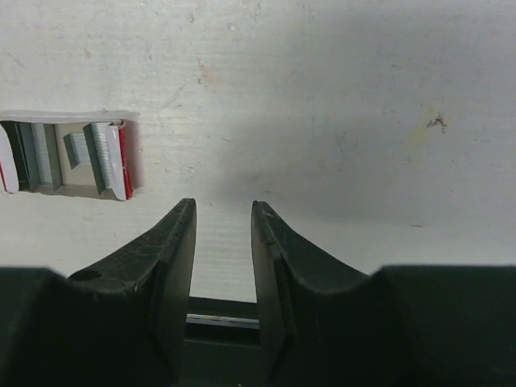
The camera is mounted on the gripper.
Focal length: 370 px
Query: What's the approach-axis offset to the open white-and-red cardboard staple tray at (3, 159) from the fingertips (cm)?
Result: Something like 3.5 cm.
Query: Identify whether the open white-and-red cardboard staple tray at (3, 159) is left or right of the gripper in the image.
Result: The open white-and-red cardboard staple tray at (3, 159)? left.
